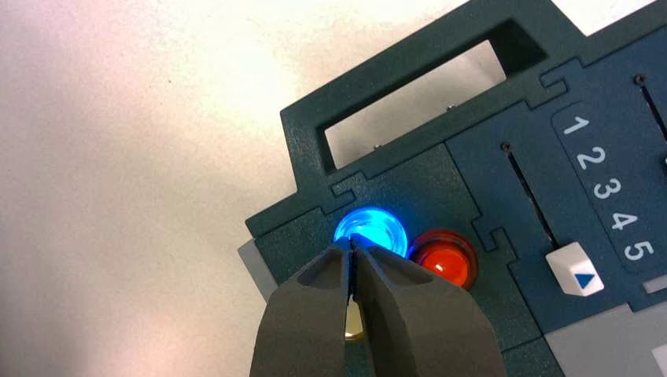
which farther the point at <230, 173> vs the glowing blue button located at <372, 228> = point at <230, 173>
the red button located at <447, 258> z-depth (cm) = 14.3
viewer distance to the point at <223, 317> (cm) = 26.5
